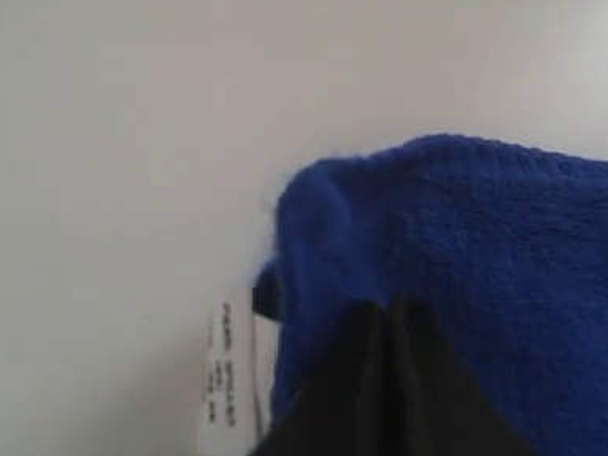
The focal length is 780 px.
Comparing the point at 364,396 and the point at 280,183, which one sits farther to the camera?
the point at 280,183

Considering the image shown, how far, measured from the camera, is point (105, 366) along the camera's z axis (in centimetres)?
14.8

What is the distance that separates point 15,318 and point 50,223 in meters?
0.018

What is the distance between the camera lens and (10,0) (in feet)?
0.557

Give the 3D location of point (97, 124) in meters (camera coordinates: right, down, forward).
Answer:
(-0.042, -0.021, 0.163)

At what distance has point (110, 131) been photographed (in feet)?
0.534

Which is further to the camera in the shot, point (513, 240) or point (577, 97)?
point (577, 97)

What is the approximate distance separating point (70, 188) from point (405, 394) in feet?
0.305

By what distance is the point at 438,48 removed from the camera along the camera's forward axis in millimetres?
179

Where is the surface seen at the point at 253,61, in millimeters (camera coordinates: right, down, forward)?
(-11, -37, 172)

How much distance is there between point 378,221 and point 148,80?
0.059 metres

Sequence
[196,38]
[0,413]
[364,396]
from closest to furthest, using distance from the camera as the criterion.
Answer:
1. [364,396]
2. [0,413]
3. [196,38]

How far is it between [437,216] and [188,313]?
1.98 inches

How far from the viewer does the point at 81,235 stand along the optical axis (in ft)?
0.510

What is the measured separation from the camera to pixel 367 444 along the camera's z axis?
0.081m

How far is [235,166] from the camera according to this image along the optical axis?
0.163m

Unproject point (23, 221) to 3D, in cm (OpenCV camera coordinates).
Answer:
(-5.3, -0.2, 15.5)

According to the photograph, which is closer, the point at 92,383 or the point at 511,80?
the point at 92,383

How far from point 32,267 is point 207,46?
0.191 ft

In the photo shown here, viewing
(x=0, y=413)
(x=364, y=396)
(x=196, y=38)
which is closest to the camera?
(x=364, y=396)

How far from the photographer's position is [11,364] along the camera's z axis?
0.147m

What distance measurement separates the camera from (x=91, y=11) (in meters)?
0.171

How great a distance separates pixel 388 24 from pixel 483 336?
78 mm
